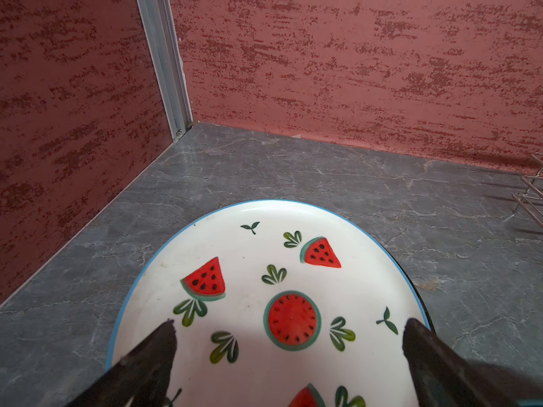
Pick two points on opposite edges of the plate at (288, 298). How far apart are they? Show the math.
True span: about 20.6 cm
Opposite edges: (124, 303), (422, 303)
Apparent span = 422 - 124 = 298 px
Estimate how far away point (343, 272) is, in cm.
20.0
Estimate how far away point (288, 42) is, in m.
0.362
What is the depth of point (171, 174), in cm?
32.3
